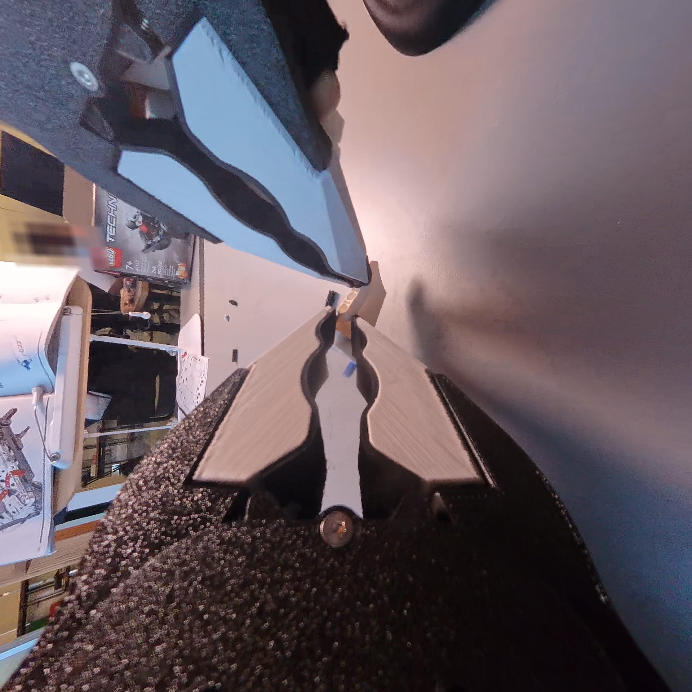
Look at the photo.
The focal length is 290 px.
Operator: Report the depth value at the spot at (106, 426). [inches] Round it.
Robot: 86 in or so.
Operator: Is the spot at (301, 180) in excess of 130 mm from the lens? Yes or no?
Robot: no
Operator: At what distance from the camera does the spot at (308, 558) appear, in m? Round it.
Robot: The depth is 0.05 m.
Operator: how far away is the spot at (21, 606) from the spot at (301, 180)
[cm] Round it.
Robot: Around 548 cm, point to point.
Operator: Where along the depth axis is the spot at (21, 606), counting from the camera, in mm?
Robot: About 3157 mm.
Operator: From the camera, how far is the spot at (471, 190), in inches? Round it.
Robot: Depth: 5 in.
